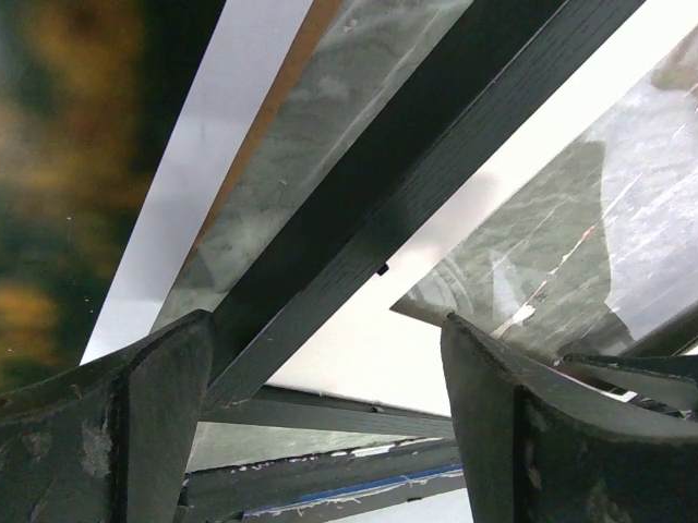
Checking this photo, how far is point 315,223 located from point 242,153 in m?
0.030

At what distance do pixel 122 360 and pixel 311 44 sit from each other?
84mm

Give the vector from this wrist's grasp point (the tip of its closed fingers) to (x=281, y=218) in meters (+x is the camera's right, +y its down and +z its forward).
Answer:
(-0.013, -0.032, -0.002)

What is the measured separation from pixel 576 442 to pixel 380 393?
7.82 inches

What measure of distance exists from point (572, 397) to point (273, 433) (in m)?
0.196

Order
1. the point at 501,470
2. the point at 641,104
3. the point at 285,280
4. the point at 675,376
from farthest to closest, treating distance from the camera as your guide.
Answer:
the point at 675,376
the point at 641,104
the point at 285,280
the point at 501,470

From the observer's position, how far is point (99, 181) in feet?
0.380

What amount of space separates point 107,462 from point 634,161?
0.204m

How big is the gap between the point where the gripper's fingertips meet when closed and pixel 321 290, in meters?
0.012

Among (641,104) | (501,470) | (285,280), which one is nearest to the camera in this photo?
(501,470)

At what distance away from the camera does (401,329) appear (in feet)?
0.708

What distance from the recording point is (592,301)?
0.874ft

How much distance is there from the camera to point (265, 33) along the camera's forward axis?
10.6 cm

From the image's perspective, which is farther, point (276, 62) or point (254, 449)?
point (254, 449)

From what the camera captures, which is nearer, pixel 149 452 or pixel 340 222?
pixel 149 452

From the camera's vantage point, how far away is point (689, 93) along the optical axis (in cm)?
17.1

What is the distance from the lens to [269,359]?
0.159m

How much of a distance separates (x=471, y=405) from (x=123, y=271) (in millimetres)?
105

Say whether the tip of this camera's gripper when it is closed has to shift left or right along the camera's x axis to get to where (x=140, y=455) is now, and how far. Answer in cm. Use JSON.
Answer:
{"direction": "left", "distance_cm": 3.5}

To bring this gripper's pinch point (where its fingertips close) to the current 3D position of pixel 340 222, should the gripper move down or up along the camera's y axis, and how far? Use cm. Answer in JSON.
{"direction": "up", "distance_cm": 2.9}

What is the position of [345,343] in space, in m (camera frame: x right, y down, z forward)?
(-0.002, 0.036, 0.208)

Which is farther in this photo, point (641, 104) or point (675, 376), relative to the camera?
point (675, 376)

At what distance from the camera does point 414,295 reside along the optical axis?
20.1 cm

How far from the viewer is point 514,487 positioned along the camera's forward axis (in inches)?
3.36

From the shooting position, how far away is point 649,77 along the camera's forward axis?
15.8 centimetres

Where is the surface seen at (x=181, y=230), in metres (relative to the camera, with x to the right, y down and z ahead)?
(-0.048, -0.009, 0.135)

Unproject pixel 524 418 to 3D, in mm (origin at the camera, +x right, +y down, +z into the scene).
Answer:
(30, 27, 81)
